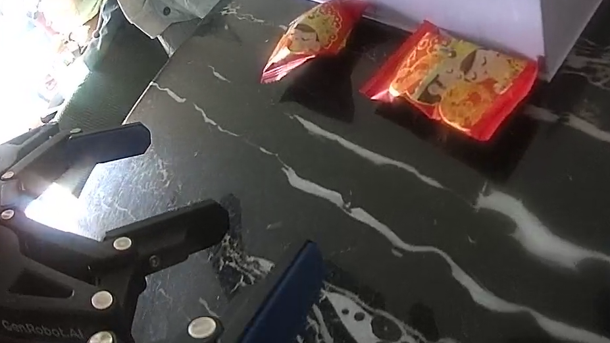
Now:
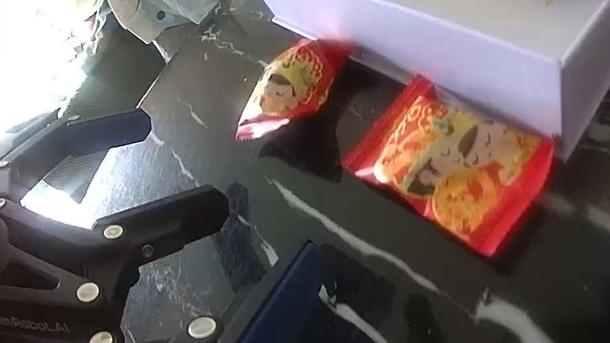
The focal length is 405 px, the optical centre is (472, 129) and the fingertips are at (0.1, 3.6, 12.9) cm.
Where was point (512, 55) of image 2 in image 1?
out of view
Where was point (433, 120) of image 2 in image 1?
[439, 47]
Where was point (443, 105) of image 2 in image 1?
[446, 37]
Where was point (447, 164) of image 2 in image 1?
[451, 79]
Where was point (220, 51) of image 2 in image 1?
[241, 21]
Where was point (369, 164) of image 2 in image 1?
[384, 86]
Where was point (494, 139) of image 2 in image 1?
[489, 60]
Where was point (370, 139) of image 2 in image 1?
[385, 70]
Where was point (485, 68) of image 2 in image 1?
[480, 3]
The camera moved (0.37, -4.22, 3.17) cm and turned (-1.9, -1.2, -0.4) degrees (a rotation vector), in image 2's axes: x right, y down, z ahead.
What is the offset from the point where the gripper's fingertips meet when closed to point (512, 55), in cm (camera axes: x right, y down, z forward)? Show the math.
In image 1: out of view, so can't triangulate
Depth by eye ≈ 12.5 cm
Right of the camera = (x - centre x) × depth / focal length = (512 - 472) × 12.5 / 405 = 1.2 cm
Down from the camera = (y - centre y) × depth / focal length = (55 - 129) × 12.5 / 405 = -2.3 cm
From the fingertips = (right, down, depth) - fingertips = (1.2, -2.3, 12.5) - (0.1, 3.6, 12.9) = (1.1, -5.9, -0.4) cm
Between the fingers? no
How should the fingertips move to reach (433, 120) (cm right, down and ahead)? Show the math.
In image 1: (439, 47)
Lens distortion: small
Without the rotation = (439, 47) rotated by (1.9, 1.2, 0.4) degrees = (448, 33)
Shift in y = 33 - 120 = -87 px
Pixels from centre = 33 - 129 = -96 px
Depth = (focal length × move down - pixels from centre × move ahead) / shift = (405 × (-4.22) - (-96) × 3.17) / (-87) = (-1709.1 - (-304.32)) / (-87) = -1404.78 / (-87) = 16.1 cm
Right of the camera = (x - centre x) × depth / focal length = (433 - 472) × 16.1 / 405 = -1.6 cm
Down from the camera = (y - centre y) × depth / focal length = (120 - 129) × 16.1 / 405 = -0.4 cm
From the fingertips = (right, down, depth) - fingertips = (-1.6, -0.4, 16.1) - (0.1, 3.6, 12.9) = (-1.7, -4.0, 3.2) cm
Between the fingers? no
